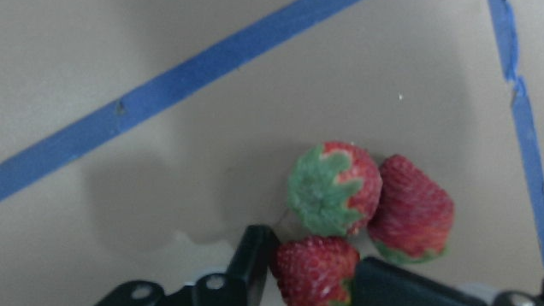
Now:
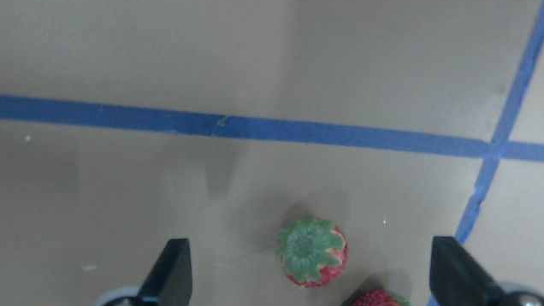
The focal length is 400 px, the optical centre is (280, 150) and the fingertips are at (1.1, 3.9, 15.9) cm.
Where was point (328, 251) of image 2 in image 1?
[337, 181]
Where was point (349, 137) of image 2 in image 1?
[284, 26]
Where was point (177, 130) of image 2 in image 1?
[77, 152]
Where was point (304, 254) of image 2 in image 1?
[319, 206]
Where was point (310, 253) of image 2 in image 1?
[323, 201]
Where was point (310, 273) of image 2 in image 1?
[344, 218]
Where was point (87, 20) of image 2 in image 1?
out of view
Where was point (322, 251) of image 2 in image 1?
[332, 187]
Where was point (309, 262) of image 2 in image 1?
[331, 211]
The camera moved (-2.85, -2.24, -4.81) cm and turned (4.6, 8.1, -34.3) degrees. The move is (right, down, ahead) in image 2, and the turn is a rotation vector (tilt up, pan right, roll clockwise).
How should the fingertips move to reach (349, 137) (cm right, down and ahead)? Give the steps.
In image 1: (284, 26)
Lens distortion: small
With the camera's turn undone = (284, 26) rotated by (-4.6, -8.1, 34.3) degrees = (290, 66)
Shift in y = 66 - 137 = -71 px
Pixels from centre = 66 - 150 = -84 px
Depth = (focal length * move down - pixels from centre * move ahead) / shift = (400 * (-2.24) - (-84) * (-4.81)) / (-71) = (-896 - 404.04) / (-71) = -1300.04 / (-71) = 18.3 cm
Right of the camera = (x - centre x) * depth / focal length = (349 - 280) * 18.3 / 400 = 3.2 cm
Down from the camera = (y - centre y) * depth / focal length = (137 - 150) * 18.3 / 400 = -0.6 cm
From the fingertips = (right, down, depth) - fingertips = (3.2, -0.6, 18.3) - (1.1, 3.9, 15.9) = (2.1, -4.5, 2.4) cm
Would the fingertips close on that exact spot? no
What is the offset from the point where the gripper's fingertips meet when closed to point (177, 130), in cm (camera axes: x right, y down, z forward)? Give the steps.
In image 1: (77, 152)
Lens distortion: small
With the camera's turn undone = (77, 152) rotated by (-4.6, -8.1, 34.3) degrees = (34, 43)
Shift in x = 34 - 177 = -143 px
Pixels from centre = 34 - 280 = -246 px
Depth = (focal length * move right - pixels from centre * move ahead) / shift = (400 * (-2.85) - (-246) * (-4.81)) / (-143) = (-1140 - 1183.26) / (-143) = -2323.26 / (-143) = 16.2 cm
Right of the camera = (x - centre x) * depth / focal length = (177 - 280) * 16.2 / 400 = -4.2 cm
Down from the camera = (y - centre y) * depth / focal length = (130 - 150) * 16.2 / 400 = -0.8 cm
From the fingertips = (right, down, depth) - fingertips = (-4.2, -0.8, 16.2) - (1.1, 3.9, 15.9) = (-5.3, -4.7, 0.3) cm
Would the fingertips close on that exact spot? no
